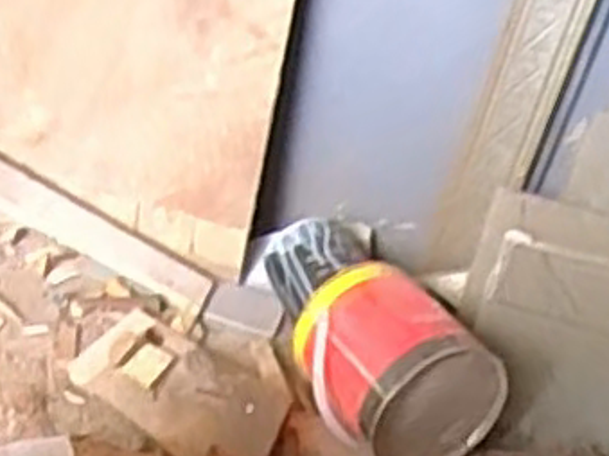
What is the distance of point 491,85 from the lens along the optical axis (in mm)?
1203

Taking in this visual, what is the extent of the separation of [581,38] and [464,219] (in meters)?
0.24

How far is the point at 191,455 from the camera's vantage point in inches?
41.96

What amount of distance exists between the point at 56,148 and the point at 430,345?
51.2 cm

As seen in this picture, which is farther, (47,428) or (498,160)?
(498,160)

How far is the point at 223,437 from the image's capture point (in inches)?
42.55

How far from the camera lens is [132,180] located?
1301mm

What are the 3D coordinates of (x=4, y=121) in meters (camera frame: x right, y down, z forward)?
(-0.351, -0.125, 1.265)

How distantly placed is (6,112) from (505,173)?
22.37 inches

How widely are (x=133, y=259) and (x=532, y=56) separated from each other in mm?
501

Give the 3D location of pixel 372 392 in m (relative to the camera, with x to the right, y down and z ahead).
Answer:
(0.060, 0.151, 1.038)

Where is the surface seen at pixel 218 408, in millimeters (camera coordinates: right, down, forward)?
(-89, 184, 1133)

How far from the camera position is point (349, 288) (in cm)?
115.8

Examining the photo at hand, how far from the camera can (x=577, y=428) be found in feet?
3.90

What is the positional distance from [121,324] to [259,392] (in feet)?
0.62

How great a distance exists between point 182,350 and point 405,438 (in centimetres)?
25.8

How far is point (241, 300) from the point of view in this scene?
4.263ft

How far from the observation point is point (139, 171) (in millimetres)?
1297

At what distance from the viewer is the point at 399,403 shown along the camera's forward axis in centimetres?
107.7

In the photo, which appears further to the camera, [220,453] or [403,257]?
[403,257]
